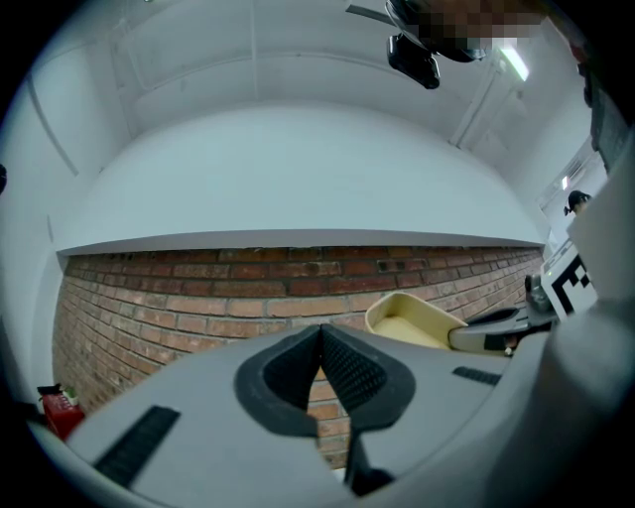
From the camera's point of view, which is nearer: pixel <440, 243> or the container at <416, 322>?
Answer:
The container at <416, 322>.
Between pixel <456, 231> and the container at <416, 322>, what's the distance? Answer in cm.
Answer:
46.6 centimeters.
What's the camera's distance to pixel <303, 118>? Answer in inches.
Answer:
20.8 inches.
